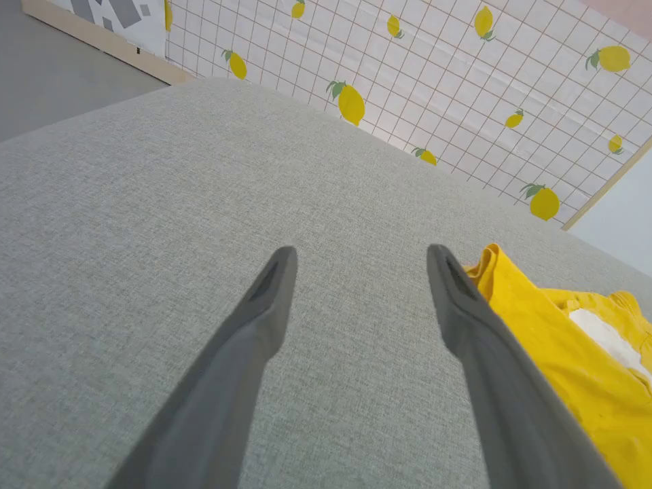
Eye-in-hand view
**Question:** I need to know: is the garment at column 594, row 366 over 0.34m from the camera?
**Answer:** No

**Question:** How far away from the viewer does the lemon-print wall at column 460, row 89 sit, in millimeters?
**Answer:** I'd estimate 754mm.

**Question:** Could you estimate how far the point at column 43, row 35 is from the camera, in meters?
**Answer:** Somewhere near 1.043m.

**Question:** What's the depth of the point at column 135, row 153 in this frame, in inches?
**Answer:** About 9.8in.

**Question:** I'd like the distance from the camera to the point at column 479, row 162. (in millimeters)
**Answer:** Somewhere near 839mm.

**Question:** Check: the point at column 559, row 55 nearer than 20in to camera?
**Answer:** No

